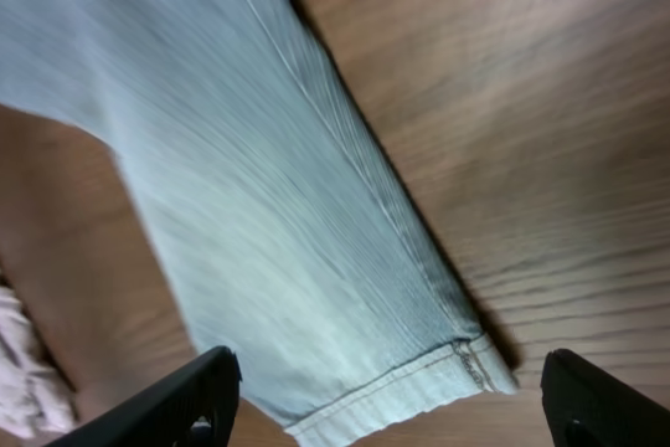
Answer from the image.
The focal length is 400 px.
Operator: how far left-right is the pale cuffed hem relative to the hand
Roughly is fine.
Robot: right: 4 cm
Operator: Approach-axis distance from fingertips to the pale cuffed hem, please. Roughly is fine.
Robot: 9 cm
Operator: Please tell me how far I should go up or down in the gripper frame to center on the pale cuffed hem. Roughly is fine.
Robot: down: 9 cm
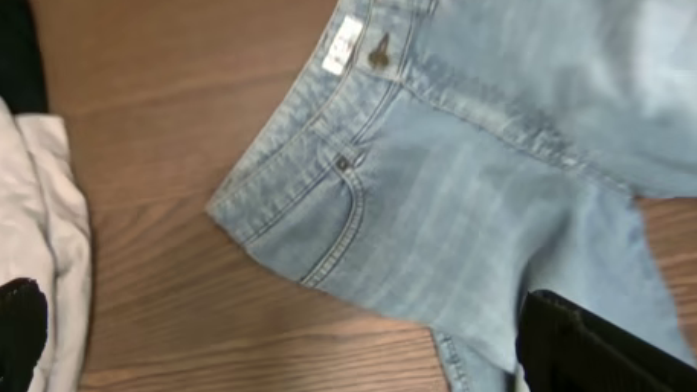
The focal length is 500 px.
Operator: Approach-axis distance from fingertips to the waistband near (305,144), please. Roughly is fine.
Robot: 30 cm
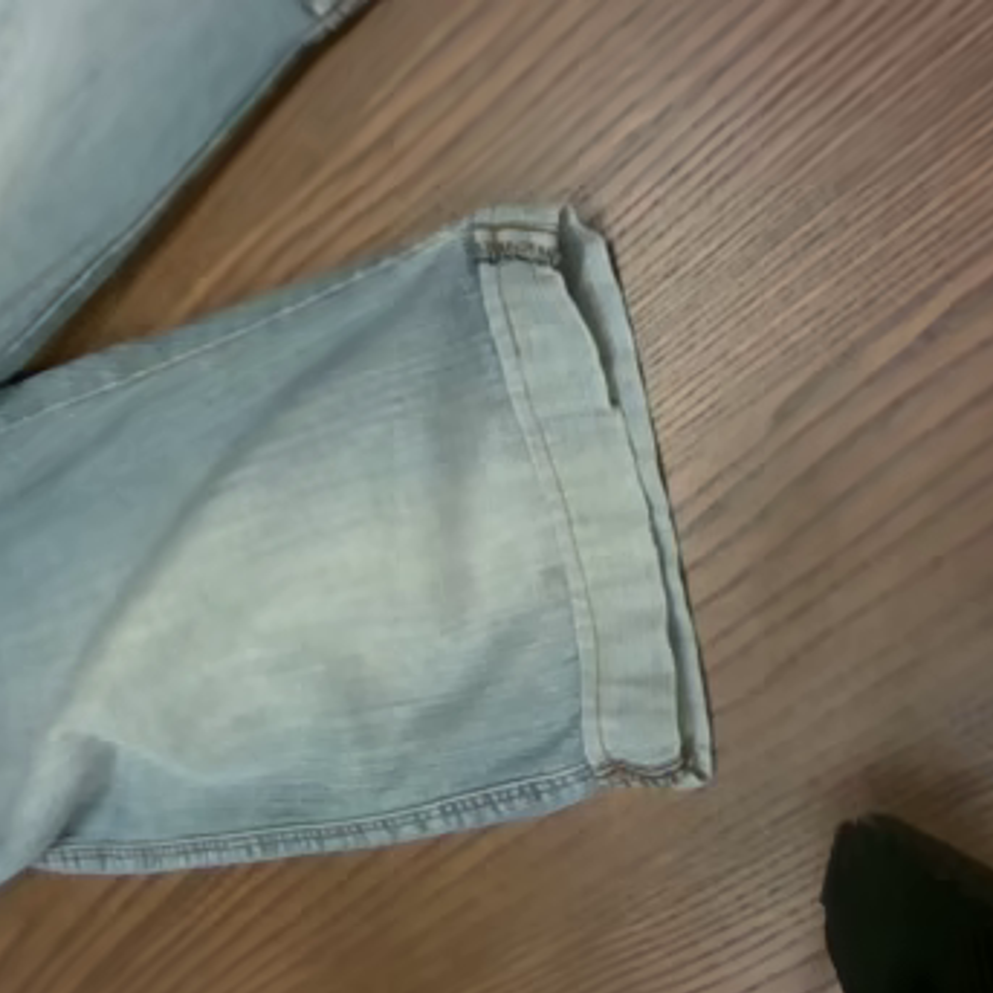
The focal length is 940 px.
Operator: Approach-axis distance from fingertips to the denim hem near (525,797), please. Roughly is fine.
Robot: 19 cm
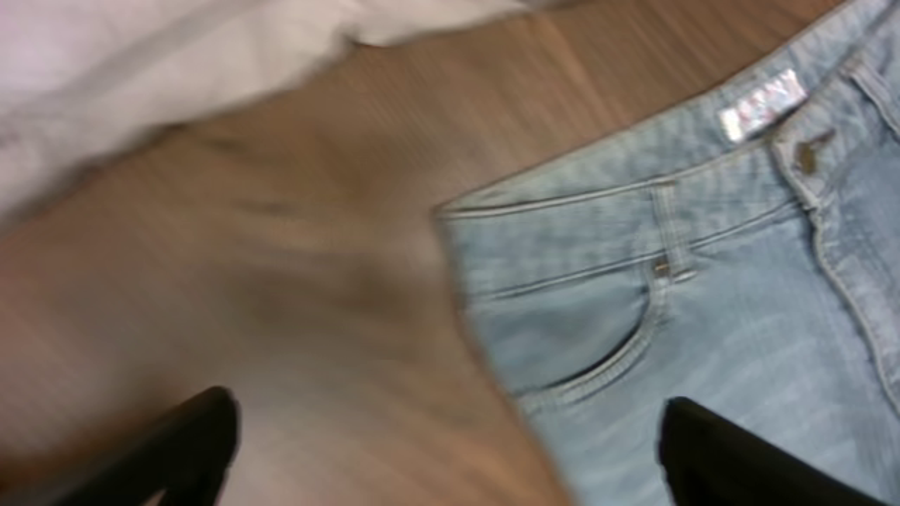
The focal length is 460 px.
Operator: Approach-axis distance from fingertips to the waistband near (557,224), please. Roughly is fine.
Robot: 15 cm
